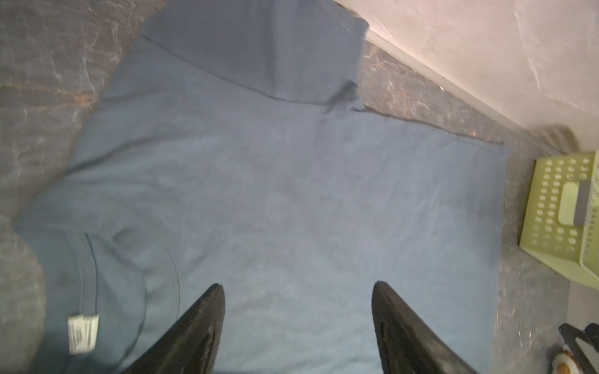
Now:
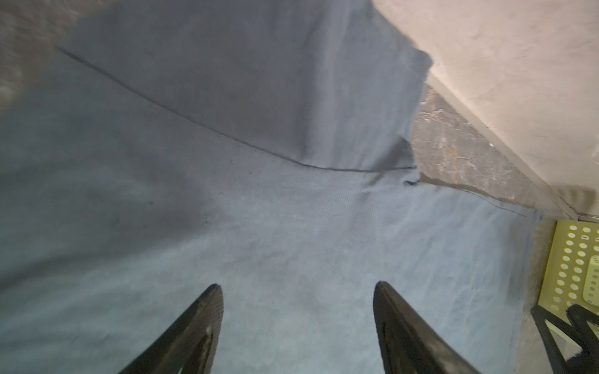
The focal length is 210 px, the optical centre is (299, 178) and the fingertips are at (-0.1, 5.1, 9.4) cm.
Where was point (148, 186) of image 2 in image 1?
[182, 105]
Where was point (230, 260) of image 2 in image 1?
[233, 153]
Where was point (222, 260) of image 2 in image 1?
[228, 153]
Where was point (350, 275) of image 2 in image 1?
[318, 177]
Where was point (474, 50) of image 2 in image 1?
[400, 12]
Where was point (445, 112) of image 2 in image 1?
[390, 62]
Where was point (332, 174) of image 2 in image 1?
[296, 105]
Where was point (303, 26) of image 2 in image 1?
[264, 9]
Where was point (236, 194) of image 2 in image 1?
[232, 114]
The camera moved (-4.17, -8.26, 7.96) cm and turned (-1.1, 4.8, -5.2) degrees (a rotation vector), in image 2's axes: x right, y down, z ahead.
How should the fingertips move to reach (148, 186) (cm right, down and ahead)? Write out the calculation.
Same point in image 1: (182, 105)
Lens distortion: small, but non-square pixels can throw off triangulation
Estimated depth ≈ 11.1 cm
Right of the camera = (x − centre x) × depth ÷ focal length = (148 − 299) × 11.1 ÷ 210 = -8.0 cm
Down from the camera = (y − centre y) × depth ÷ focal length = (186 − 178) × 11.1 ÷ 210 = 0.4 cm
From the fingertips = (right, down, depth) − fingertips = (-8.0, 0.4, 11.1) − (-0.1, 5.1, 9.4) = (-7.9, -4.7, 1.7) cm
If I closed now, would that point be between the fingertips? no
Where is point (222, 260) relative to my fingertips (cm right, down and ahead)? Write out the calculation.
Same point in image 1: (228, 153)
Lens distortion: small
Corrected for the turn = (228, 153) rotated by (1.1, -4.8, 5.2) degrees = (210, 141)
Shift in y = 141 − 260 = -119 px
Pixels from centre = 141 − 178 = -37 px
Depth = (focal length × move down − pixels from centre × move ahead) ÷ shift = (210 × (-8.26) − (-37) × 7.96) ÷ (-119) = (-1734.6 − (-294.52)) ÷ (-119) = -1440.08 ÷ (-119) = 12.1 cm
Right of the camera ≈ -4.5 cm
Down from the camera ≈ 4.4 cm
From the fingertips = (right, down, depth) − fingertips = (-4.5, 4.4, 12.1) − (-0.1, 5.1, 9.4) = (-4.4, -0.7, 2.7) cm
If I closed now, would that point be between the fingertips? no
